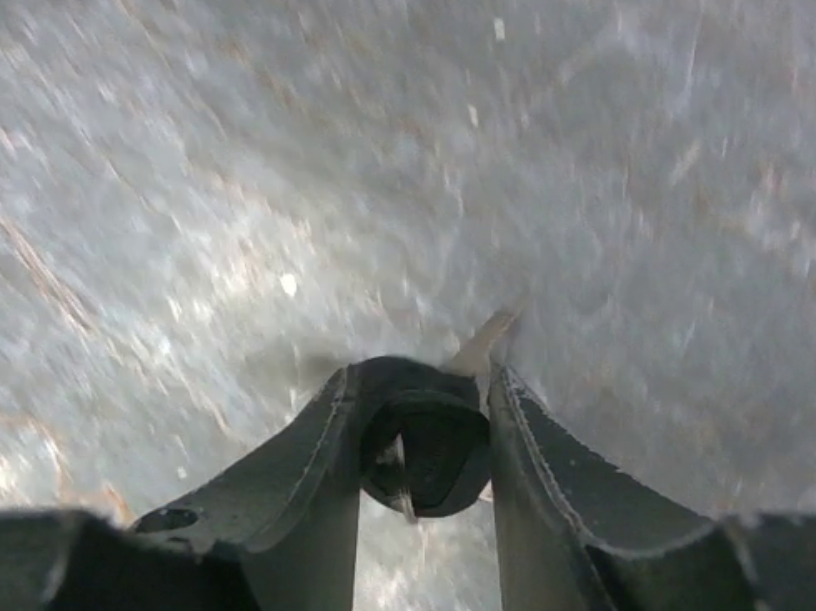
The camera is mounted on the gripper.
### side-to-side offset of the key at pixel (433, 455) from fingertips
0.1 cm right

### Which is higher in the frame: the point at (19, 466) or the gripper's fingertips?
the gripper's fingertips

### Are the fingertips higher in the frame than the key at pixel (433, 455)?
yes

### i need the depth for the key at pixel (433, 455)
~14.6 cm

